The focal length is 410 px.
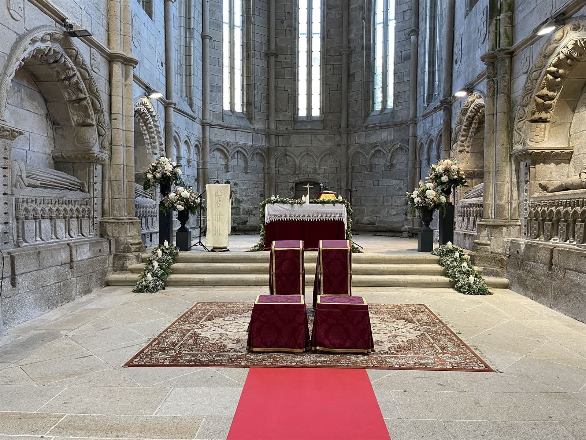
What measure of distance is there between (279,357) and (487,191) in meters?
5.67

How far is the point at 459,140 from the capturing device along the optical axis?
32.4 feet

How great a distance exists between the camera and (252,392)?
3119 millimetres

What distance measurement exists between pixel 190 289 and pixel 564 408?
552cm

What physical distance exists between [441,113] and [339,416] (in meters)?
9.86

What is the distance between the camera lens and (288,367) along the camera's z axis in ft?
11.8

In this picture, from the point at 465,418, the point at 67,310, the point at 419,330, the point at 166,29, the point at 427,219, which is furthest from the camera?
the point at 166,29

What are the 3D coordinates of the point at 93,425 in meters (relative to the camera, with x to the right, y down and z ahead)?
(-1.29, 1.33, 2.65)

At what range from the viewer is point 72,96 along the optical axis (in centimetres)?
679

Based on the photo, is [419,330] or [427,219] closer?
[419,330]

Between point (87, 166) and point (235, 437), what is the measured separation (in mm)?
6114

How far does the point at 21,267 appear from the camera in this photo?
16.6 feet

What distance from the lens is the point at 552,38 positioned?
6113mm

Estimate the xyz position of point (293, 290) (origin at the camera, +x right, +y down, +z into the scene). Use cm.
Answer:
(1, 80, 465)

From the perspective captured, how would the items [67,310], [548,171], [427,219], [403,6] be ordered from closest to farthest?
[67,310] < [548,171] < [427,219] < [403,6]

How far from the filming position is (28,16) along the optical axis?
5.34m

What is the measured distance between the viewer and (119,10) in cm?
766

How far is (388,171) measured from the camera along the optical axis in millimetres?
14312

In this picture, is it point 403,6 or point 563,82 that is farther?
point 403,6

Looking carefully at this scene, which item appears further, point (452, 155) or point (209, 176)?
point (209, 176)

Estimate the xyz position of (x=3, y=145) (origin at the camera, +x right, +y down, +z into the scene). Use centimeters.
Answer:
(-344, -89, 486)

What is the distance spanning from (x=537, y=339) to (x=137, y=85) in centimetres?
869

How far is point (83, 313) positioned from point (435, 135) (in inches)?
387
